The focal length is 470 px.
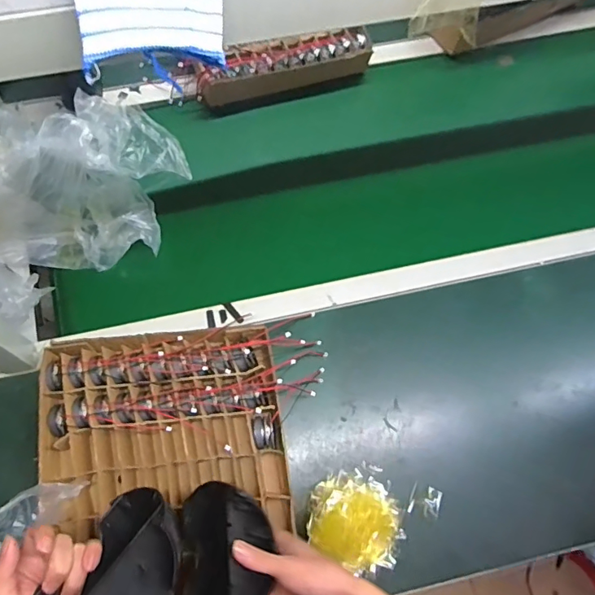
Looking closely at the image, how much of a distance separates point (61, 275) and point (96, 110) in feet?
0.897

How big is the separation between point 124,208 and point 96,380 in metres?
0.270

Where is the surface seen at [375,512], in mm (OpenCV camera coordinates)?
(90, 261, 577)

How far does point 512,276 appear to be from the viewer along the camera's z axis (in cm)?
80.5

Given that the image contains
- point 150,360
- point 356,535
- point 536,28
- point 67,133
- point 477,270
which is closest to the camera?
point 356,535

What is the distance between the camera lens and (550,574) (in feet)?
4.257

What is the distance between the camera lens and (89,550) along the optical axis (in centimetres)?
35.6

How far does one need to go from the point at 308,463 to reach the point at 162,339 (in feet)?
0.870

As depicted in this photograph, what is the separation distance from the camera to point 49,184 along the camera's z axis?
2.332ft

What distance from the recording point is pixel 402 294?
2.498 ft

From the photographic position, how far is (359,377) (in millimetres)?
716

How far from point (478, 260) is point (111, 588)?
2.269 feet

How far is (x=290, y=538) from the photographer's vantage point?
0.476 meters

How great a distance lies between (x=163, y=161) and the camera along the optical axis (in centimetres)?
79.4

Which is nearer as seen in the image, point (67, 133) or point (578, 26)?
point (67, 133)

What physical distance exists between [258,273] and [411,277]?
26.1 centimetres

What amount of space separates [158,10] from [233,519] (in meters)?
0.416

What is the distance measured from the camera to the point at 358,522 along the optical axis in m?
0.561

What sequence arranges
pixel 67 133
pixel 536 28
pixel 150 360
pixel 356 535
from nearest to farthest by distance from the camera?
pixel 356 535
pixel 150 360
pixel 67 133
pixel 536 28

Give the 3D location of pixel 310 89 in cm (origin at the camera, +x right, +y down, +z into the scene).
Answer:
(1.4, -37.1, 90.4)

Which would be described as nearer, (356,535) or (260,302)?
(356,535)

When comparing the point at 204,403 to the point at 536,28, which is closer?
the point at 204,403

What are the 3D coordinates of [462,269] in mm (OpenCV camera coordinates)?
(246, -40, 791)
